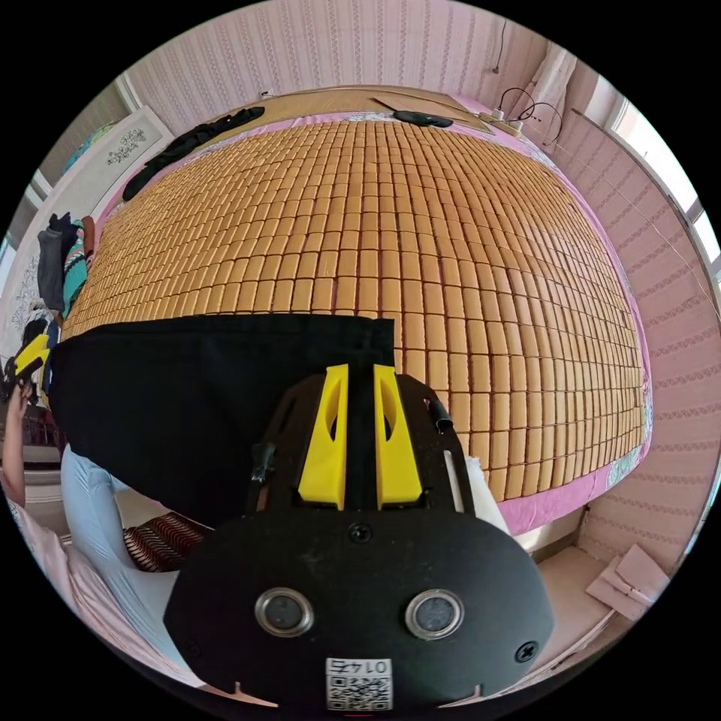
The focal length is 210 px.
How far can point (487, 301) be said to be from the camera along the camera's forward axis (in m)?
0.20

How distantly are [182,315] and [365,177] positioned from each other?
33.4 cm

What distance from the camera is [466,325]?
20.1 cm

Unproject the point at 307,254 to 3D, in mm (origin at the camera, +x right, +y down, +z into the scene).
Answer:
(-63, -130, 220)

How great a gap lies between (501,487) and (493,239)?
11.84 inches

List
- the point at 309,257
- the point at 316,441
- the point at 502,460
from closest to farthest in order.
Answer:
the point at 316,441
the point at 502,460
the point at 309,257

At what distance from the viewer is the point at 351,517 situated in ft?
0.15

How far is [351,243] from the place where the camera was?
0.727 ft

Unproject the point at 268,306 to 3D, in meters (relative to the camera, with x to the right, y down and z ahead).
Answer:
(-0.099, -0.064, 0.207)

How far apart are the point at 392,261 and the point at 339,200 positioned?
0.14 meters

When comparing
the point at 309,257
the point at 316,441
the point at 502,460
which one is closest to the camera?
the point at 316,441

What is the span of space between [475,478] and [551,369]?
22.2 cm

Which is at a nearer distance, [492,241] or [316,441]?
[316,441]

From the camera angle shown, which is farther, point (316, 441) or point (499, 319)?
point (499, 319)

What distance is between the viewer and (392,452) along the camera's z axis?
7.1 centimetres

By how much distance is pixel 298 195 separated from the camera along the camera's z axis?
247 millimetres

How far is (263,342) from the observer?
18.8 centimetres

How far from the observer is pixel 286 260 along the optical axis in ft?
0.72

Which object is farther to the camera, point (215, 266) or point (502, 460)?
point (215, 266)

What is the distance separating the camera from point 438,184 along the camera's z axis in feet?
0.81

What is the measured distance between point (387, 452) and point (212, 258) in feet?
1.07

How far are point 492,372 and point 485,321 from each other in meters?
0.06

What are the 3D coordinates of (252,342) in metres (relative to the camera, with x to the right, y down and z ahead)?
(-0.106, -0.024, 0.189)
